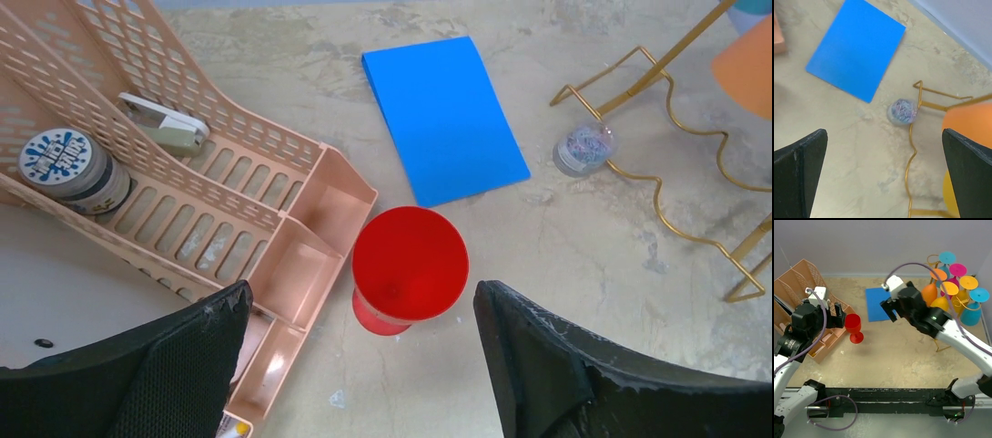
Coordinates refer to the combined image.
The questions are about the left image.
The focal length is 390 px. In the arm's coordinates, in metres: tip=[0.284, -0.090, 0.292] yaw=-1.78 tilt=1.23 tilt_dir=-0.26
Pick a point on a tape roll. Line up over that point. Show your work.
Tape roll: at (64, 164)
Spot straight below the gripper: (348, 351)
Error right in the picture ≈ -0.267 m
Error up in the picture ≈ 0.151 m
Picture right, in the arm's axes = (cos(yaw), sin(yaw)) = (cos(-1.78), sin(-1.78)) = (-0.208, -0.978)
Picture up, in the arm's axes = (-sin(yaw), cos(yaw)) = (0.978, -0.208)
Move = error right · picture right + error up · picture up = -0.267 · (-0.208, -0.978) + 0.151 · (0.978, -0.208) = (0.203, 0.230) m
New position = tip + move = (0.284, -0.090) + (0.203, 0.230) = (0.487, 0.140) m
Distance to move = √(0.203² + 0.230²) = 0.307 m
Lined up already (within 0.02 m)? 0.307 ≥ 0.02, so no
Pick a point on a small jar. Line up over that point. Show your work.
Small jar: at (582, 148)
Spot straight below the gripper: (348, 351)
Error right in the picture ≈ 0.280 m
Error up in the picture ≈ 0.238 m
Picture right, in the arm's axes = (cos(yaw), sin(yaw)) = (cos(-1.78), sin(-1.78)) = (-0.208, -0.978)
Picture up, in the arm's axes = (-sin(yaw), cos(yaw)) = (0.978, -0.208)
Move = error right · picture right + error up · picture up = 0.280 · (-0.208, -0.978) + 0.238 · (0.978, -0.208) = (0.175, -0.323) m
New position = tip + move = (0.284, -0.090) + (0.175, -0.323) = (0.459, -0.413) m
Distance to move = √(0.175² + (-0.323)²) = 0.367 m
Lined up already (within 0.02 m)? 0.367 ≥ 0.02, so no
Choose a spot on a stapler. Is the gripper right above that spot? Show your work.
Stapler: at (164, 123)
Spot straight below the gripper: (348, 351)
Error right in the picture ≈ -0.214 m
Error up in the picture ≈ 0.232 m
Picture right, in the arm's axes = (cos(yaw), sin(yaw)) = (cos(-1.78), sin(-1.78)) = (-0.208, -0.978)
Picture up, in the arm's axes = (-sin(yaw), cos(yaw)) = (0.978, -0.208)
Move = error right · picture right + error up · picture up = -0.214 · (-0.208, -0.978) + 0.232 · (0.978, -0.208) = (0.271, 0.161) m
New position = tip + move = (0.284, -0.090) + (0.271, 0.161) = (0.555, 0.071) m
Distance to move = √(0.271² + 0.161²) = 0.315 m
Lined up (within 0.02 m)? 0.315 ≥ 0.02, so no
